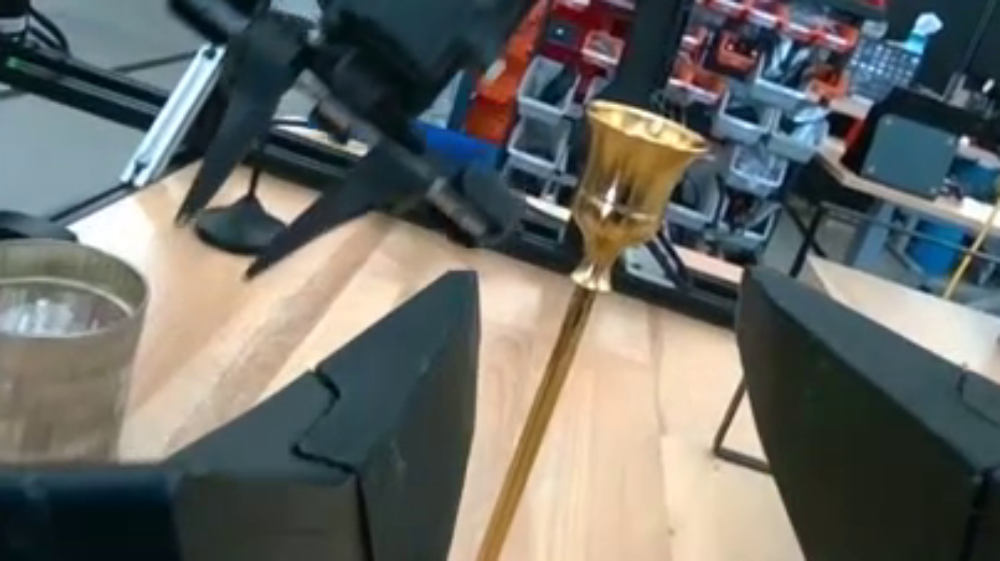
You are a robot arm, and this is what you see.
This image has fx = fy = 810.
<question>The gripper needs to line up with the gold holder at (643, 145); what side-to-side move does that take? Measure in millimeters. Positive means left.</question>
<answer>-17</answer>
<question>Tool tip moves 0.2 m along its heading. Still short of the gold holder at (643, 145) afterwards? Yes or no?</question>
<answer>no</answer>
